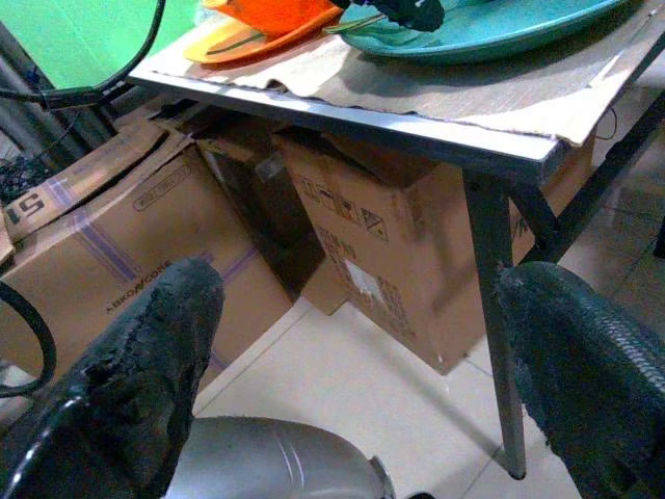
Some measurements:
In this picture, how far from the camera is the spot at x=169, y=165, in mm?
832

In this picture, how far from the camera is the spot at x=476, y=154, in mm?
236

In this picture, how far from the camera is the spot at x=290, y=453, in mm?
326

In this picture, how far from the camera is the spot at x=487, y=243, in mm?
374

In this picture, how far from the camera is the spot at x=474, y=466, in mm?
753

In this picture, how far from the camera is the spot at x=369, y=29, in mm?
337

